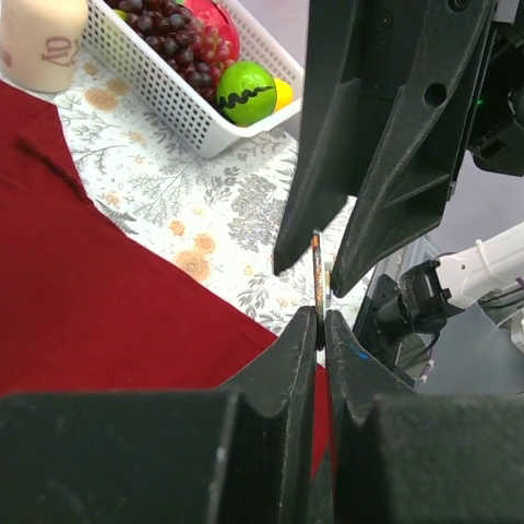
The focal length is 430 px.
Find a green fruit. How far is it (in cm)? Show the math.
Position in the image: (247, 93)
Edges: (216, 93), (276, 93)
Apparent size = 276 - 216 = 60 px
Actual size ~ 8.0 cm
Depth = focal length * actual size / apparent size = 430 * 8.0 / 60 = 57.3 cm
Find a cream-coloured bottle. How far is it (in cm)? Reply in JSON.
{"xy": [40, 32], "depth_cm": 45.3}
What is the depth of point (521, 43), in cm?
18.7
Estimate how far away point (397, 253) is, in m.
0.809
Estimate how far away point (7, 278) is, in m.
0.395
